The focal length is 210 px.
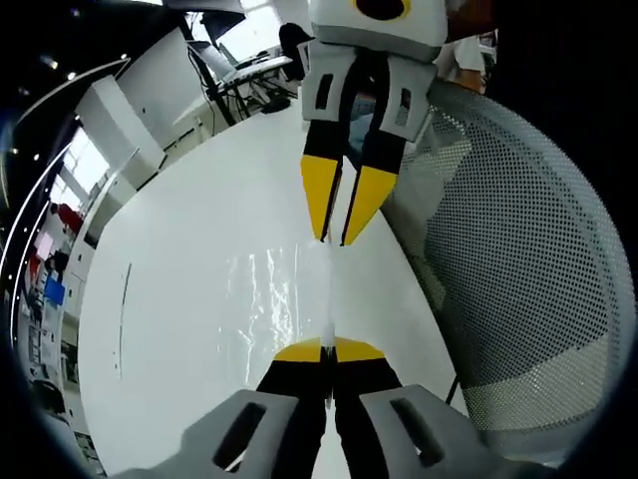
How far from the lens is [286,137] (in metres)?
0.436

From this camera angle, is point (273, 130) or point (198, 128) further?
point (198, 128)

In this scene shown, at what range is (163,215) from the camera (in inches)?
16.83

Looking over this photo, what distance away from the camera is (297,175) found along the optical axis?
345mm

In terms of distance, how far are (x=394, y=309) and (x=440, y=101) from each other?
8.74 inches

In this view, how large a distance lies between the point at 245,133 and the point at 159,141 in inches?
182.58

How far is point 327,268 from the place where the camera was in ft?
0.783

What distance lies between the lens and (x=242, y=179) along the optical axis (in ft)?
1.274

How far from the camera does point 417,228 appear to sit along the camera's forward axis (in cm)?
24.1

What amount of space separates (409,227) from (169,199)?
1.924 feet

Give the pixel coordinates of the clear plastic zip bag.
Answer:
(284, 299)

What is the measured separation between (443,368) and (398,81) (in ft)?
0.773

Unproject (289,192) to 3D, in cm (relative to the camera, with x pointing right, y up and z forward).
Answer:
(-5.5, 7.7, 32.6)

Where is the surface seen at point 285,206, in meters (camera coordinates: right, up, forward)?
(-0.058, 0.051, 0.310)

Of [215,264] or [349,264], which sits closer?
[349,264]

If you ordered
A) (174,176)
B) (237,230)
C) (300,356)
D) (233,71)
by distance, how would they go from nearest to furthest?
(300,356)
(237,230)
(174,176)
(233,71)

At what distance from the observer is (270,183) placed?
0.353 metres

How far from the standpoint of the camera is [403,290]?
0.203 metres
